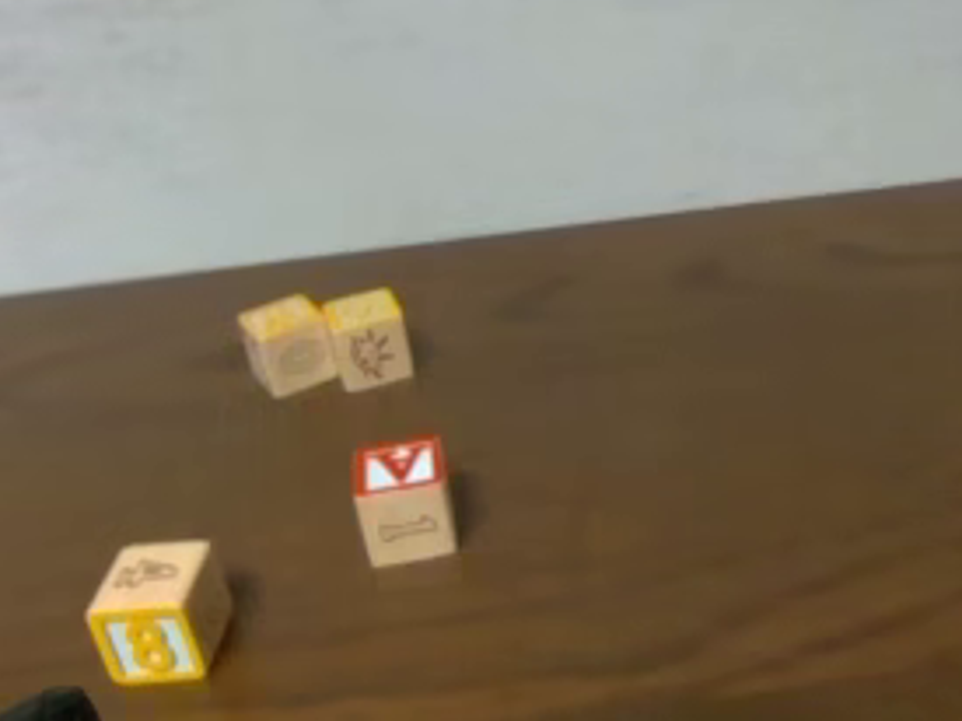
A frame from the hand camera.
The real-world width of the block seen at [155, 614] is close to 4 cm.
